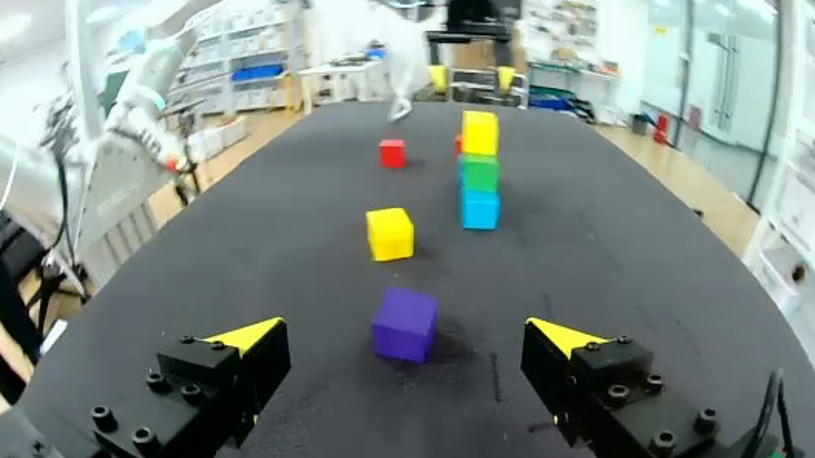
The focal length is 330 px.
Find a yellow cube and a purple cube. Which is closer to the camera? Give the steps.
Yellow cube: pixel (388, 227), depth ≈ 25.2 cm
Purple cube: pixel (405, 316), depth ≈ 17.0 cm
Comparison: 17.0 < 25.2
Closer: purple cube
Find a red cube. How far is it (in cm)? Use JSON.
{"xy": [392, 147], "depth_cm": 42.5}
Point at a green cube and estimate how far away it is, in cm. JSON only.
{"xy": [480, 170], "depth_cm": 29.8}
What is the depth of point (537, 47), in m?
4.05
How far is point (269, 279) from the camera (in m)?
0.23
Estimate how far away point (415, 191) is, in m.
0.37
